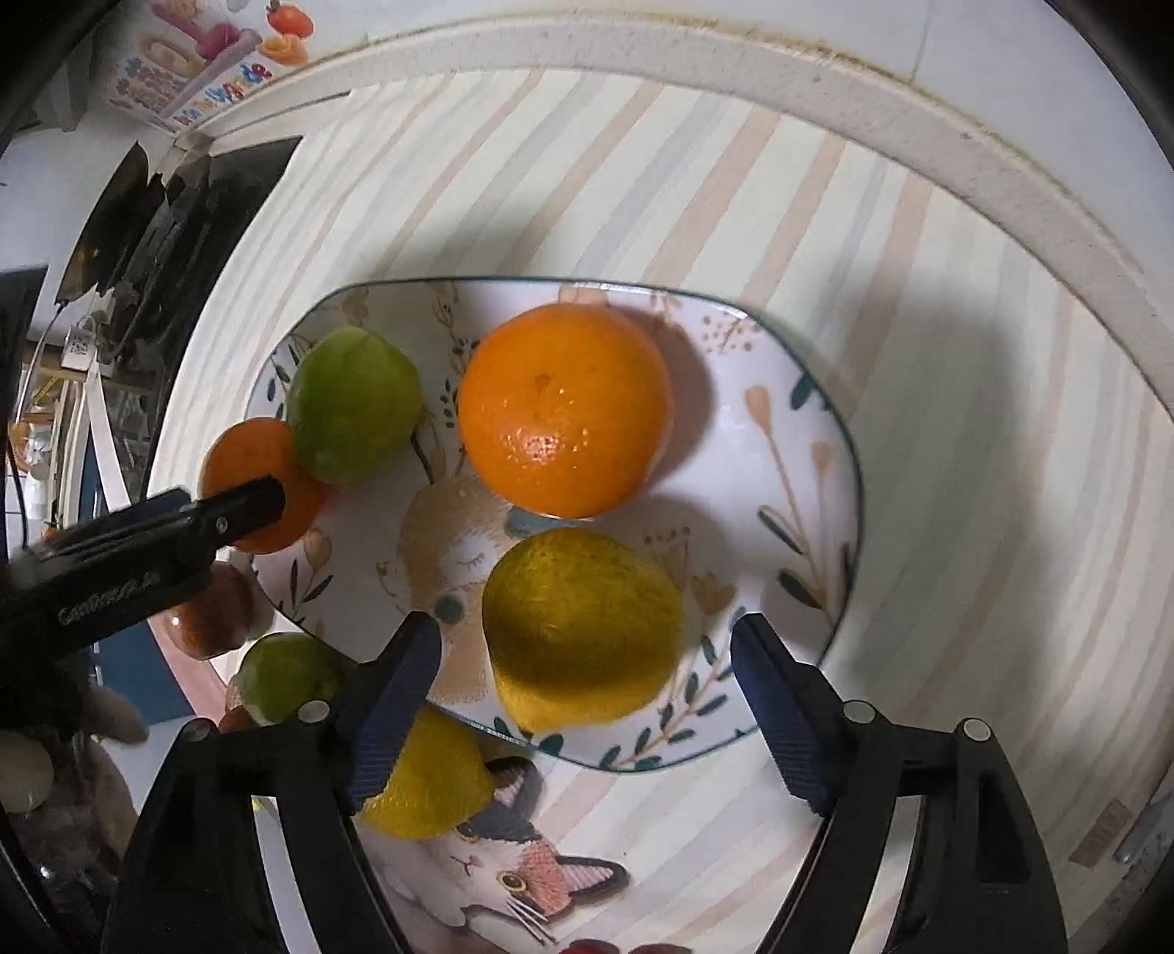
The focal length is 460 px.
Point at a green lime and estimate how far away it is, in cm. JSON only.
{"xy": [352, 403], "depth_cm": 14.0}
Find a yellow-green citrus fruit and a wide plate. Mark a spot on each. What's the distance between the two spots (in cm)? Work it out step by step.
Yellow-green citrus fruit: pixel (579, 623), depth ≈ 10.6 cm
Wide plate: pixel (777, 470), depth ≈ 13.6 cm
Gap in the image plane ≈ 7.4 cm
Depth gap = 13.6 − 10.6 = 3.0 cm
Straight-line distance = √(gap in the image plane² + depth gap²) = √(7.4² + 3.0²) = 8.0 cm
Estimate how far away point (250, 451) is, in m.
0.154
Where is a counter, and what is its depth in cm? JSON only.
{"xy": [955, 366], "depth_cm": 12.9}
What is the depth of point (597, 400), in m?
0.111
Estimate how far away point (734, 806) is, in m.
0.146
